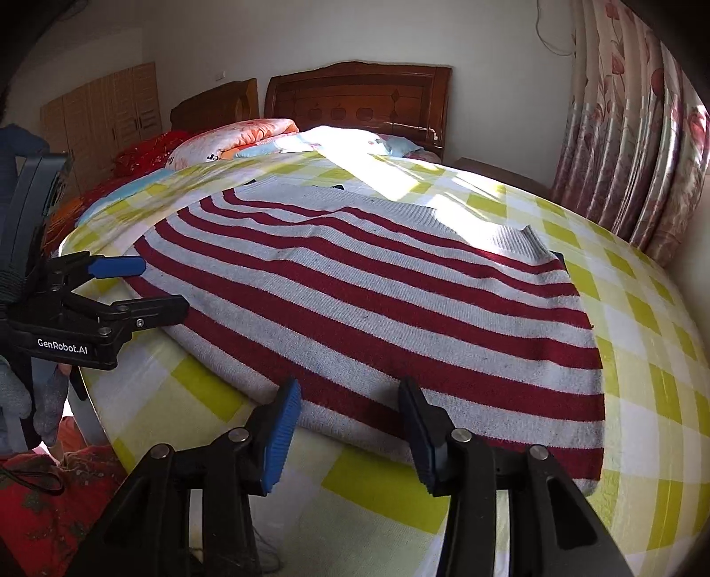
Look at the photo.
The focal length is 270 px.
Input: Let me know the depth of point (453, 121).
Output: The z-distance from the camera to point (453, 121) is 129.7 cm.
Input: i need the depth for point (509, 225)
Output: Relative to the camera, point (509, 225) sits at a depth of 26.9 cm.
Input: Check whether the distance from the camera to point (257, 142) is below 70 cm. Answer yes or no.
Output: No
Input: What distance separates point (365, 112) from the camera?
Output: The range from the camera to point (365, 112) is 144.9 cm.
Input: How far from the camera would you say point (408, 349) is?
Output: The camera is separated from point (408, 349) by 13.2 cm.
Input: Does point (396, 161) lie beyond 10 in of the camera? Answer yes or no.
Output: Yes
